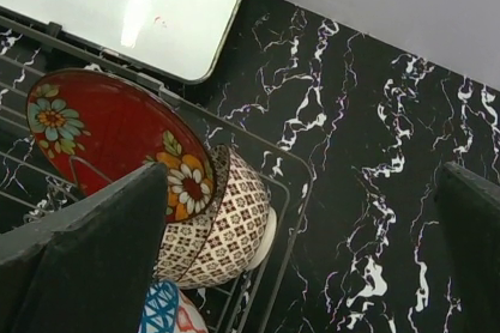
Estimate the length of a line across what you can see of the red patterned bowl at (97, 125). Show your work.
Real span ≈ 15.3 cm
Edges: (28, 110), (214, 174)
Apparent span = √((214 − 28)² + (174 − 110)²) = 197 px
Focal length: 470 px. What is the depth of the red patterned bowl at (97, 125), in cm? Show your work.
Distance from the camera = focal length × real span / apparent span = 470 × 15.3 / 197 = 36.5 cm
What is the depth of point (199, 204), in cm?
38.1
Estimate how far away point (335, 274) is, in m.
0.46
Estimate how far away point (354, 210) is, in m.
0.50
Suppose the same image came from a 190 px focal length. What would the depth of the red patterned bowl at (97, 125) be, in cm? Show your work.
Distance from the camera = focal length × real span / apparent span = 190 × 15.3 / 197 = 14.8 cm
